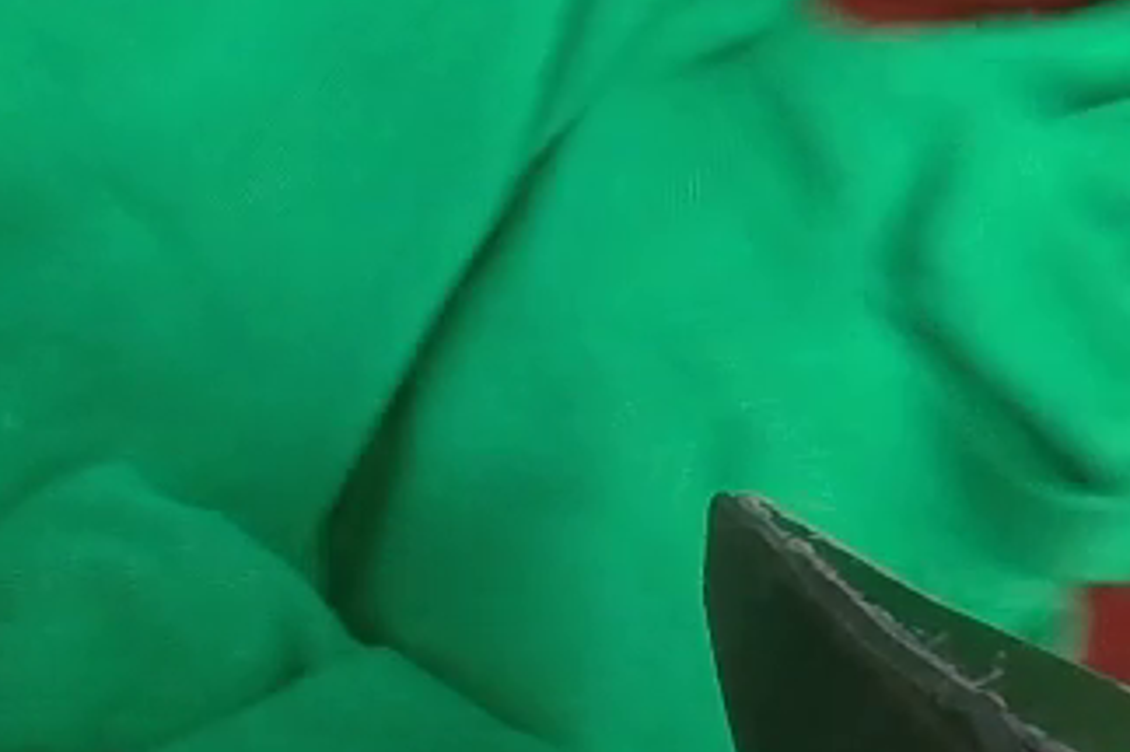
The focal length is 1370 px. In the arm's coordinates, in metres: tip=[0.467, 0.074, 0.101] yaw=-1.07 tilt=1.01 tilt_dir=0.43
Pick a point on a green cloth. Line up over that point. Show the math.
Green cloth: pixel (187, 78)
Going straight down, the gripper lands at: (298, 523)
Error right in the picture ≈ -0.014 m
Error up in the picture ≈ 0.052 m
Picture right, in the arm's axes = (cos(yaw), sin(yaw)) = (cos(-1.07), sin(-1.07)) = (0.480, -0.877)
Picture up, in the arm's axes = (-sin(yaw), cos(yaw)) = (0.877, 0.480)
Move = error right × picture right + error up × picture up = -0.014 × (0.480, -0.877) + 0.052 × (0.877, 0.480) = (0.039, 0.037) m
Goal = tip + move = (0.467, 0.074) + (0.039, 0.037) = (0.506, 0.111) m
Distance to move = √(0.039² + 0.037²) = 0.054 m
Lined up before the move (within 0.02 m)? 0.054 ≥ 0.02, so no
